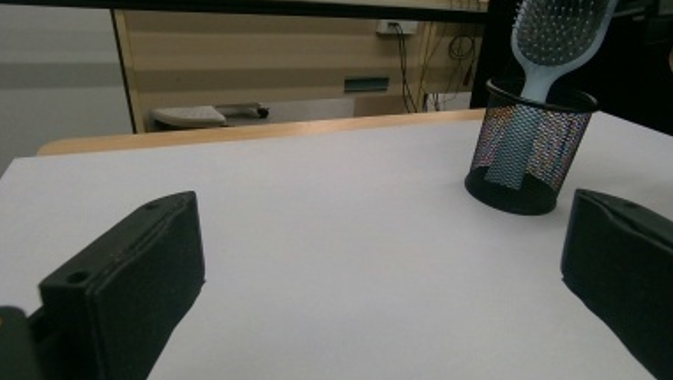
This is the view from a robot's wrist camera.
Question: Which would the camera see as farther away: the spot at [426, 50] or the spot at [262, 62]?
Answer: spot at [426, 50]

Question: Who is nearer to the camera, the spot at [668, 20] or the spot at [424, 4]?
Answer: spot at [668, 20]

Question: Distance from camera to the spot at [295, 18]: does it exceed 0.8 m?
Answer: Yes

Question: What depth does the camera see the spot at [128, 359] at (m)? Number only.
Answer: 0.06

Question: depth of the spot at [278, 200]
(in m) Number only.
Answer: 0.32

